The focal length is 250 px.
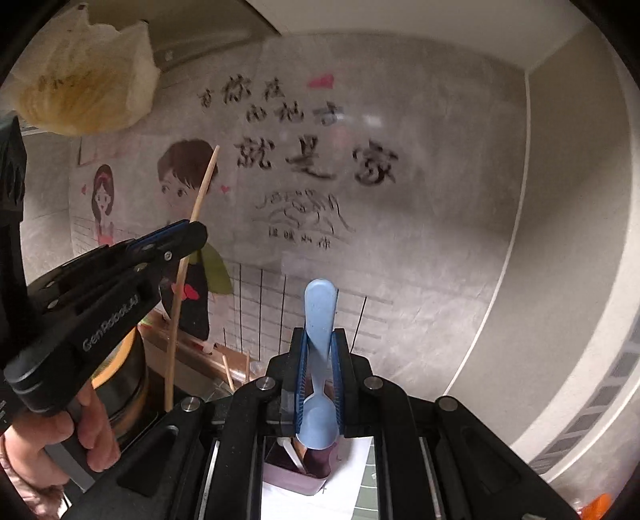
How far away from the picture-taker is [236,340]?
44.6 centimetres

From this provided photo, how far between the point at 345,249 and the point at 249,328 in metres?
0.23

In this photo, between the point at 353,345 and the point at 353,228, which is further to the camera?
the point at 353,345

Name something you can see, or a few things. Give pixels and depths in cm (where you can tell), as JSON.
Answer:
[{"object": "light blue plastic spoon", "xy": [320, 312], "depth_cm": 11.0}, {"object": "plastic bag", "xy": [80, 88]}, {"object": "purple container", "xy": [296, 476], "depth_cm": 25.2}]

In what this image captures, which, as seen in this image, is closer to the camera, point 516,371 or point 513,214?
point 516,371

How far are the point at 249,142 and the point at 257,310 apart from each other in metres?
0.27

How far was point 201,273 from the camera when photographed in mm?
418

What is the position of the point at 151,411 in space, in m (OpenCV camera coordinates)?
(-0.346, 0.288, 0.357)

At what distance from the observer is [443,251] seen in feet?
0.94

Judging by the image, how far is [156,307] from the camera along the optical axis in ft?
1.67

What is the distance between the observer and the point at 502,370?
0.21m

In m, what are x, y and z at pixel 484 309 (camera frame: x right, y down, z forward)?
(0.235, 0.054, 0.289)

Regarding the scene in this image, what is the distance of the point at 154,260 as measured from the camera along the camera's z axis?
0.353ft

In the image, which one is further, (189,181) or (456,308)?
(189,181)

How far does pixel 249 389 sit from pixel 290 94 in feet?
1.14

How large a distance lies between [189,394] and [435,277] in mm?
530

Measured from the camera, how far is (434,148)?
0.25 m

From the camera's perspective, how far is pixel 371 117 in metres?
0.26
